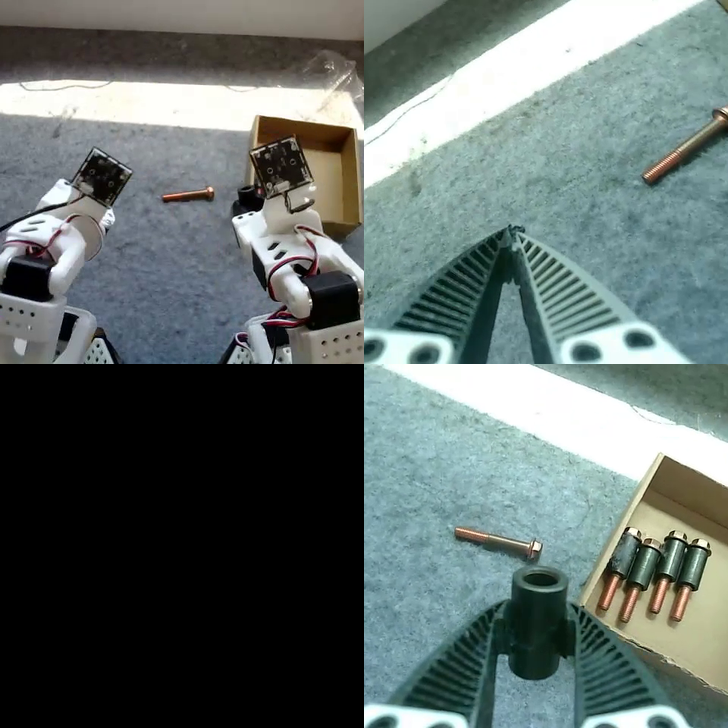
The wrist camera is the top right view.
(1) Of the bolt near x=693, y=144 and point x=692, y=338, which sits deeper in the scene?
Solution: the bolt near x=693, y=144
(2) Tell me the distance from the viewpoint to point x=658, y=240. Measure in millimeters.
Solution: 231mm
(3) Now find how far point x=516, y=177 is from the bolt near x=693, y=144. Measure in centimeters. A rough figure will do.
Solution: 13cm
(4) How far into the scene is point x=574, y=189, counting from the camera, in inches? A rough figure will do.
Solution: 10in
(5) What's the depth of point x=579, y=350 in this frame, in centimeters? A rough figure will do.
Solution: 7cm
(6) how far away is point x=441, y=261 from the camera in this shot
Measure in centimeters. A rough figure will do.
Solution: 27cm
